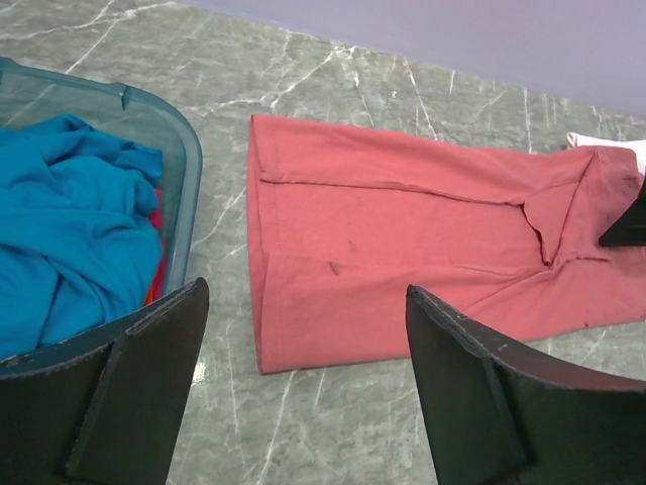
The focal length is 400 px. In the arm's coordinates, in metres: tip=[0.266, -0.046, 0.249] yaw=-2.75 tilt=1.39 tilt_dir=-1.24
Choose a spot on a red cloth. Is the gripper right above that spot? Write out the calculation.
Red cloth: at (361, 212)
Where the gripper would land: (234, 386)
Gap right in the picture ≈ 0.126 m
Gap up in the picture ≈ 0.202 m
Picture right, in the arm's axes = (cos(yaw), sin(yaw)) = (cos(-2.75), sin(-2.75)) = (-0.924, -0.382)
Picture up, in the arm's axes = (-sin(yaw), cos(yaw)) = (0.382, -0.924)
Move = gap right × picture right + gap up × picture up = 0.126 × (-0.924, -0.382) + 0.202 × (0.382, -0.924) = (-0.039, -0.235) m
Target = tip + move = (0.266, -0.046) + (-0.039, -0.235) = (0.227, -0.281) m
Length of the move = √((-0.039)² + (-0.235)²) = 0.238 m
Lined up (within 0.02 m)? 0.238 ≥ 0.02, so no
